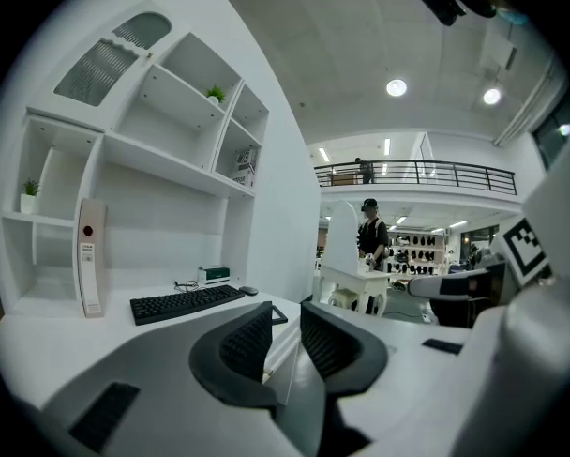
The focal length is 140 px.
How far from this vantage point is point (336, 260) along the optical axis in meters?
1.699

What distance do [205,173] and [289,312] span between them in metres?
0.644

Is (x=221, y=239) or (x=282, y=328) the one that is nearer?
(x=282, y=328)

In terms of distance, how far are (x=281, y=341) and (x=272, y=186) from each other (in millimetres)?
1221

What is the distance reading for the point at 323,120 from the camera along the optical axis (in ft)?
13.664

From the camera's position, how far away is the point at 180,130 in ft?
1.838

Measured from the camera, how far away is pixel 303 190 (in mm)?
1973

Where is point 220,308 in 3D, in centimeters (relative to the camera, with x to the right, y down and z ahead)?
(-23.9, 29.3, 45.6)

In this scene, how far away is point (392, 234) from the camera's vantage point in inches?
162.13

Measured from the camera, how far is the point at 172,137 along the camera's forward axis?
0.537 metres

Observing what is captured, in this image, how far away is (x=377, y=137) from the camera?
13.325 ft

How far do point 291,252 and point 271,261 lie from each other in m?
0.407

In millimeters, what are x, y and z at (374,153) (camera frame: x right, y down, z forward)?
(3362, -2871, 4469)

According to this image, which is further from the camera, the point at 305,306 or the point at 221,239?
the point at 221,239

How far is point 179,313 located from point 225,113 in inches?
32.91

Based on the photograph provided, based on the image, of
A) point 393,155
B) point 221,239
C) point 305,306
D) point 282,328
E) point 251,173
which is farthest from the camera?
point 393,155

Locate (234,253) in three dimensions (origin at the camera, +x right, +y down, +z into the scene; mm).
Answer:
(-296, 149, 804)

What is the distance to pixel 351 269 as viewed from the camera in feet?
4.641

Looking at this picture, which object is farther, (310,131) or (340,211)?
(310,131)

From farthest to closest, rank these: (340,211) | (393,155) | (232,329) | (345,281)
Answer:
(393,155)
(340,211)
(345,281)
(232,329)

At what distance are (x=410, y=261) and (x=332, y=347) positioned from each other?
16.408ft

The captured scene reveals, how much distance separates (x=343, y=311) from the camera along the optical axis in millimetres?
80

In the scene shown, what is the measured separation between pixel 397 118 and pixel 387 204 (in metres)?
2.956
